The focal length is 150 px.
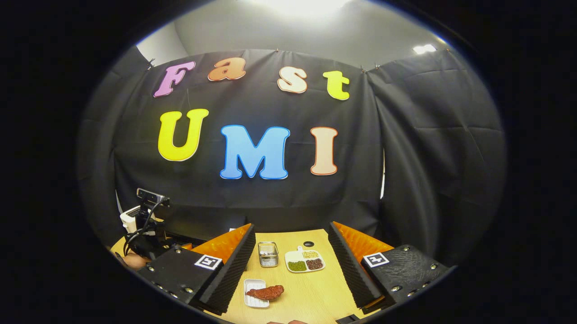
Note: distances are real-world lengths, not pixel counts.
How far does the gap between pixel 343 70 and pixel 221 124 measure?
945 mm

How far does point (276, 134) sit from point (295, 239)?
60.4 centimetres

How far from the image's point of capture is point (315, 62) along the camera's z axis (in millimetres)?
733

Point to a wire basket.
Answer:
[268, 254]

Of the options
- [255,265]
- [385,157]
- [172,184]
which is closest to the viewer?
[255,265]

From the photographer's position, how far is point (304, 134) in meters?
0.728

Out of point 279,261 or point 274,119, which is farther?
point 274,119

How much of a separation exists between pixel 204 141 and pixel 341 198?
2.674ft

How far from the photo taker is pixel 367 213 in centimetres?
71.6

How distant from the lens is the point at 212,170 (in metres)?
0.616

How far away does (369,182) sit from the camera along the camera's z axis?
743 mm

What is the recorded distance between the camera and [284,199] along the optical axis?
71.1cm

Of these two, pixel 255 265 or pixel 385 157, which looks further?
pixel 385 157

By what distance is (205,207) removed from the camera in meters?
0.606

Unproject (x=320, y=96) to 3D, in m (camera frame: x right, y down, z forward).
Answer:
(0.180, -0.456, 0.747)

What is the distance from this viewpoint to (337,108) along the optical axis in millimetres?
777

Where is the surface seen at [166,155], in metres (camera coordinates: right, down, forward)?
(-0.631, -0.054, 0.533)

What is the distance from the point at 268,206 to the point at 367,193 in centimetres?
56.1
